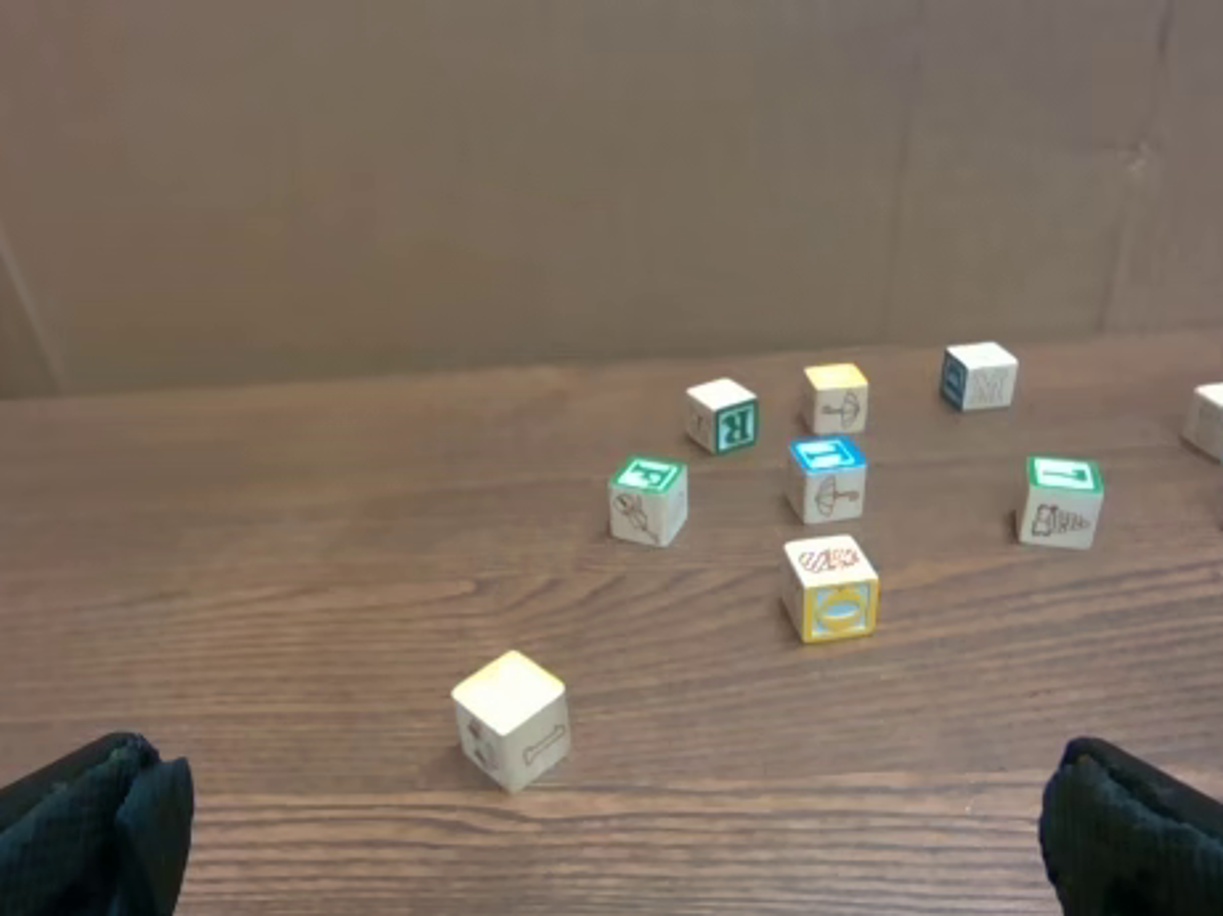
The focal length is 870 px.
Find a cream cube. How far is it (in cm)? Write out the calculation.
Location: (510, 699)
Endpoints: (482, 670), (547, 768)
Size in the image = √((547 − 482)² + (768 − 670)²) = 118 px
Real size ≈ 4.1 cm
Depth = focal length × real size / size in the image = 870 × 4.1 / 118 = 30.2 cm
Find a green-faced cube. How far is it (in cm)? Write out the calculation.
Location: (1065, 479)
Endpoints: (1057, 544), (1065, 459)
Size in the image = √((1065 − 1057)² + (544 − 459)²) = 85 px
Real size ≈ 3.9 cm
Depth = focal length × real size / size in the image = 870 × 3.9 / 85 = 39.9 cm
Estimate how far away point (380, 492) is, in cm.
48.9
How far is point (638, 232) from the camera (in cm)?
59.1
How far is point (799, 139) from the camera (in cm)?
55.1
